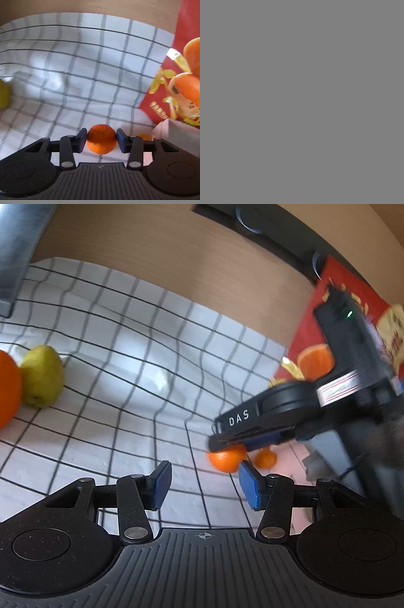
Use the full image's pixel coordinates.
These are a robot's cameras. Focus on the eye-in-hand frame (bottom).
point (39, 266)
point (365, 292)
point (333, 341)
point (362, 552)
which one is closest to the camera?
point (362, 552)

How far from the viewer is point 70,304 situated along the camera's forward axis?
25.7 centimetres

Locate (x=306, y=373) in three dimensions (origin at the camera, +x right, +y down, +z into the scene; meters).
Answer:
(0.162, -0.050, 0.335)

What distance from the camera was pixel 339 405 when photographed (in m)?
0.14

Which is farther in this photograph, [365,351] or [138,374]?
[138,374]

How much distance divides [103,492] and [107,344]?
24.2 cm

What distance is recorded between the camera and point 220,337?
36.5 centimetres

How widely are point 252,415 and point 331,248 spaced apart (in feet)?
1.23

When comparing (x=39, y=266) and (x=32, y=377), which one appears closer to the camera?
(x=32, y=377)

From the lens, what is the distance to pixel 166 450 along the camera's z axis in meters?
0.26

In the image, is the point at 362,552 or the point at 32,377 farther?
the point at 32,377

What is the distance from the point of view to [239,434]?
0.643 feet

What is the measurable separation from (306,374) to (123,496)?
0.33m

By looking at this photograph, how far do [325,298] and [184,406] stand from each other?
10.81 inches

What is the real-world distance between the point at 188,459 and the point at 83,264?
0.32 m

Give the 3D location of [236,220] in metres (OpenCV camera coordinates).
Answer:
(0.050, -0.275, 0.261)

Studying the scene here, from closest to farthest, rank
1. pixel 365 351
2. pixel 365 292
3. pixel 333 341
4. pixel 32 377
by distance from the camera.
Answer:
1. pixel 365 351
2. pixel 333 341
3. pixel 32 377
4. pixel 365 292

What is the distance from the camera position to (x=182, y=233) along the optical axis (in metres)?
0.28

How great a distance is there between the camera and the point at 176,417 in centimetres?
32.1

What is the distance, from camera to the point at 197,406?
1.105 ft

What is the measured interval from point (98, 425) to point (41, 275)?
0.24 m

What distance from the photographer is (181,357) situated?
0.34 m

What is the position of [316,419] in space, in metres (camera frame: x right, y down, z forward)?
(0.091, 0.011, 0.169)
